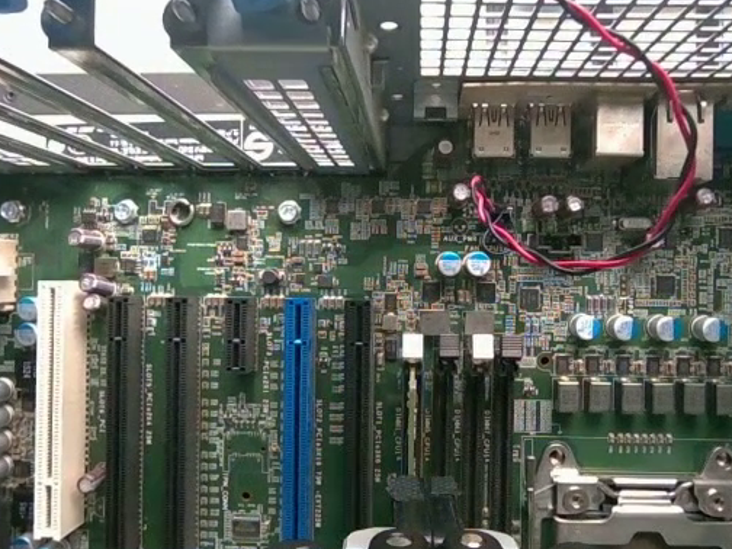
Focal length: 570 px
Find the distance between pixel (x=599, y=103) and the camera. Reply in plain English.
The z-distance from the camera to pixel (x=599, y=103) is 6 inches.
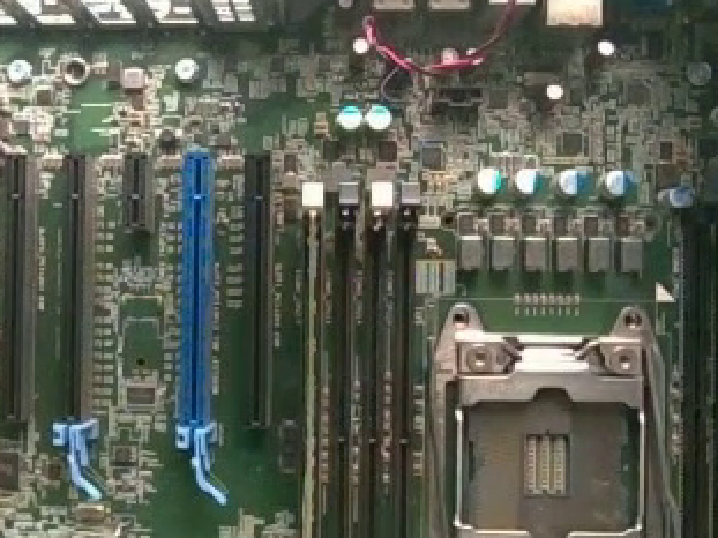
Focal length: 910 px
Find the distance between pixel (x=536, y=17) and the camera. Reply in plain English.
The z-distance from the camera to pixel (x=536, y=17) is 12 inches.
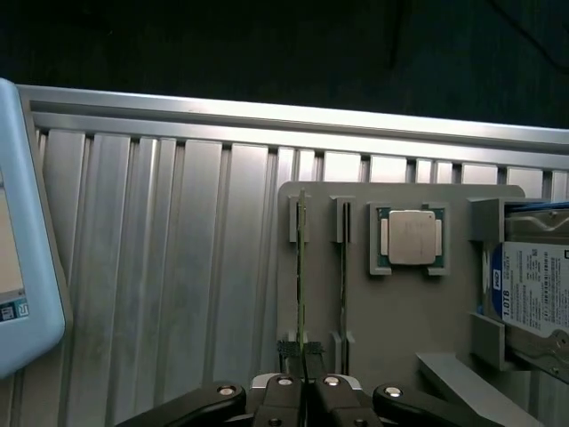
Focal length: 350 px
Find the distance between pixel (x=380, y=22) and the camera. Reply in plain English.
The z-distance from the camera to pixel (x=380, y=22) is 47 inches.
